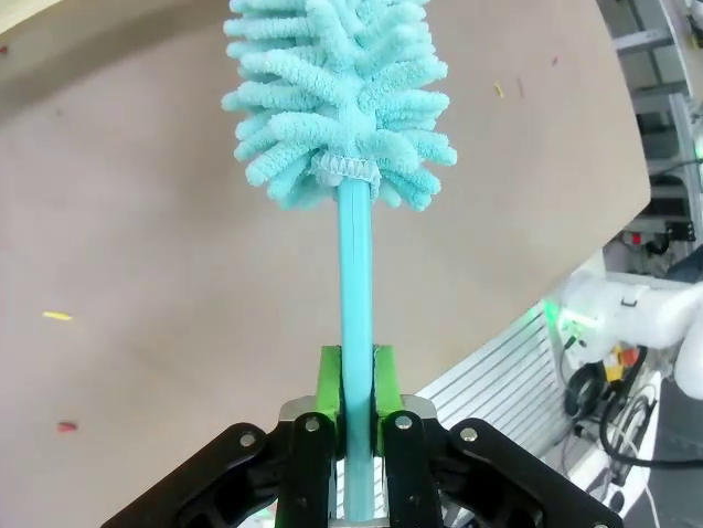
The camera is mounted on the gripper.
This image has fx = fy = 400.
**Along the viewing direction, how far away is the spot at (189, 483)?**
around 8.5 cm

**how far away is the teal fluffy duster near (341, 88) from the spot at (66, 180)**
around 30.7 cm

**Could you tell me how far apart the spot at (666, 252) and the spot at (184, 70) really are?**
around 301.0 cm

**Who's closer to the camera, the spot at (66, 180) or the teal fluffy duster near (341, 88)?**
the teal fluffy duster near (341, 88)

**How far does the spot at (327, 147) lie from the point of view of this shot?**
around 11.1 cm

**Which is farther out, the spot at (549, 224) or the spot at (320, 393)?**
the spot at (549, 224)

